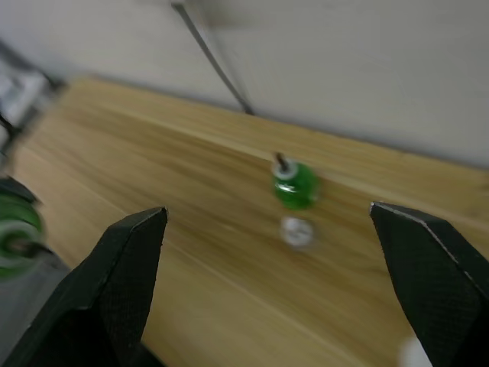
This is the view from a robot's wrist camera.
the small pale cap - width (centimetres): 3.2
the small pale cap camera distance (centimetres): 29.0
